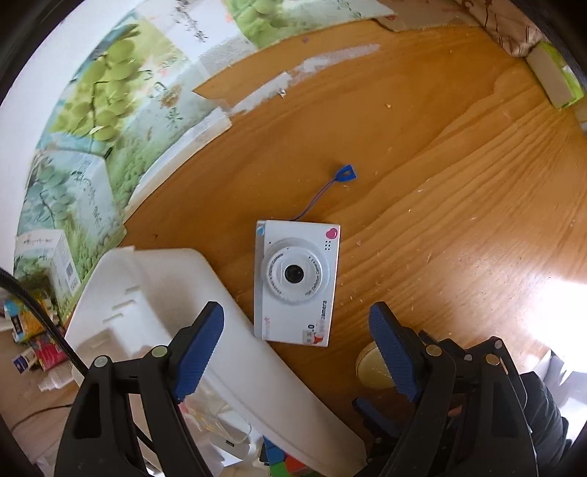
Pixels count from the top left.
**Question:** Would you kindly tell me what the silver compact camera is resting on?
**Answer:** The wooden table

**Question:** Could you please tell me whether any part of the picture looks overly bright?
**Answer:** Yes, there is a bright, washed-out glare on the right side.

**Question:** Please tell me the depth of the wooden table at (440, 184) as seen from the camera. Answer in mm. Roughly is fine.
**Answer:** 146 mm

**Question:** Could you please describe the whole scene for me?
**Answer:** A wooden surface is seen from above through a wide-angle lens, with a small device with a round front lying near the middle. A white container holding assorted items is at the lower left, and a printed covering with green fruit and leaves is at the upper left. Dark gripper fingers with blue pads reach in from the bottom.

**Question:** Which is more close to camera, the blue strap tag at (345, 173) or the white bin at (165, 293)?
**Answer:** the white bin

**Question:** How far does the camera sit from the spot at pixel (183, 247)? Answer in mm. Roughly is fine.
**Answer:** 179 mm

